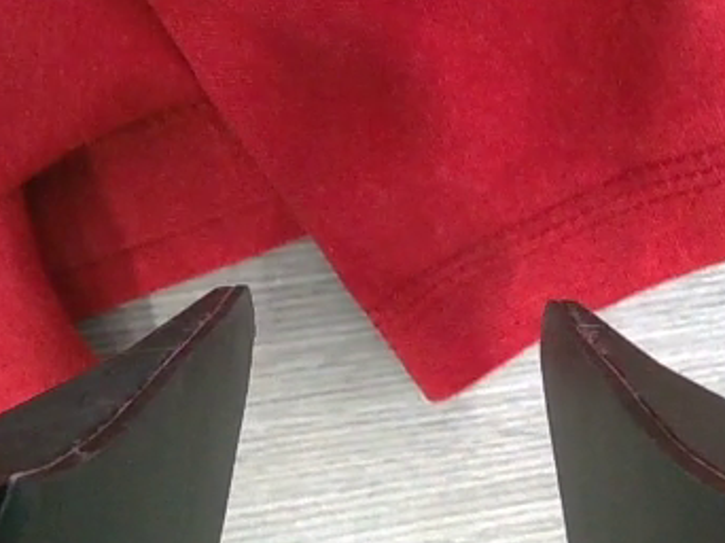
tool tip to the red t-shirt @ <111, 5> along axis (centimetres)	2.8
the red t-shirt left-right offset from the gripper axis (centimetres; positive means right)	-4.4
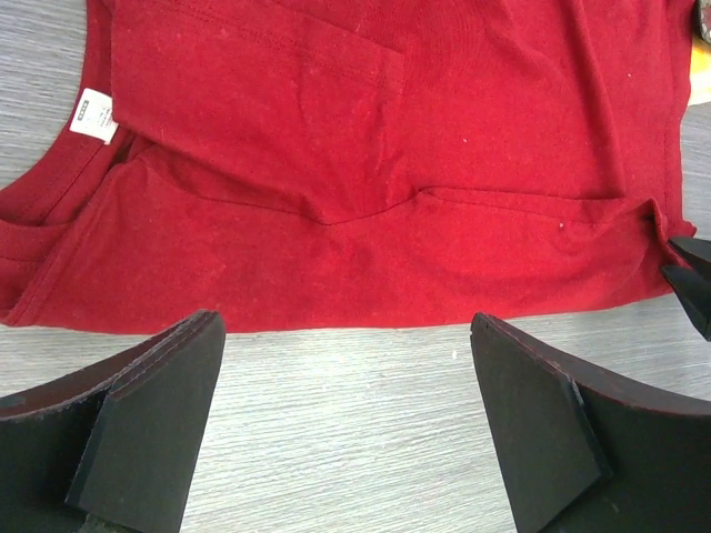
tool tip to the white label @ <92, 121> along axis (centimetres)	13.1
the white label @ <92, 121> left-right offset from the gripper axis (centimetres; count right as positive)	-13.9
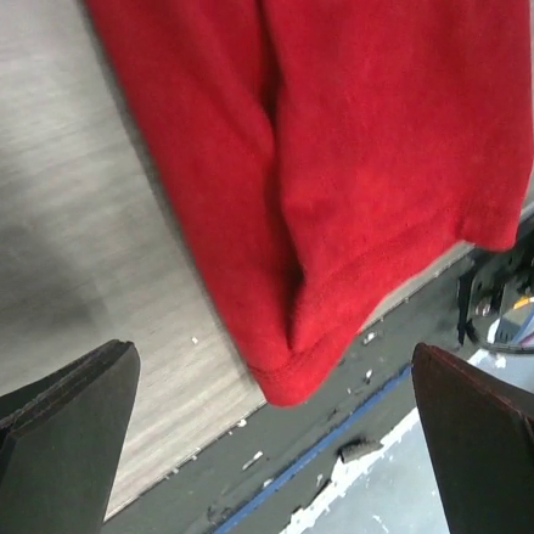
tool tip to the red cloth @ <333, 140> along axis (centimetres)	7.0
the red cloth left-right offset from the gripper axis (centimetres; count right as positive)	2.2
